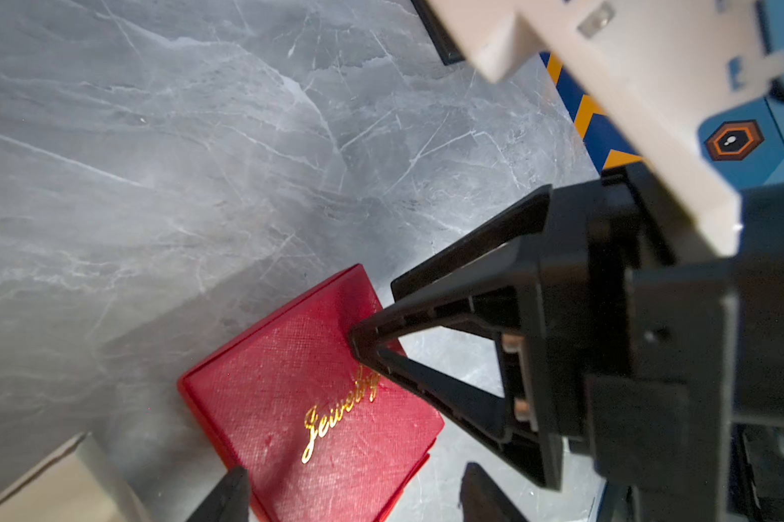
1. how far forward along the gripper's axis is the small red box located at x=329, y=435 relative to the finger tips
(Unit: inches)
~1.2 inches
2. The small red box is on the left or the right of the end effector?
left
